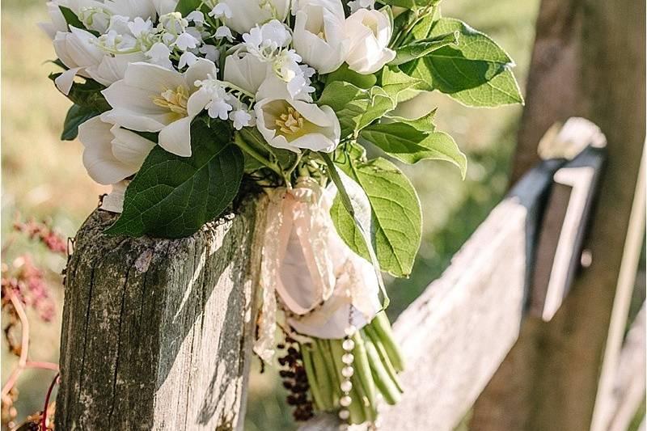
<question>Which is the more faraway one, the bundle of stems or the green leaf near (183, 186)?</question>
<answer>bundle of stems</answer>
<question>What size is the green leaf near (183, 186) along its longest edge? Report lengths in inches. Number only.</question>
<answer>3.5</answer>
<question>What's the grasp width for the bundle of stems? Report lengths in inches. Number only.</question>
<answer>2.5</answer>
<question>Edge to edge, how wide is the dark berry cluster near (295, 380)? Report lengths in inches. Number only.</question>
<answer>0.7</answer>
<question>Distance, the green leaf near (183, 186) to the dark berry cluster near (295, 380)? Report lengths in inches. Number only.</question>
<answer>10.1</answer>
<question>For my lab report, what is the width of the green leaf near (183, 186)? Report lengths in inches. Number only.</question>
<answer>2.1</answer>
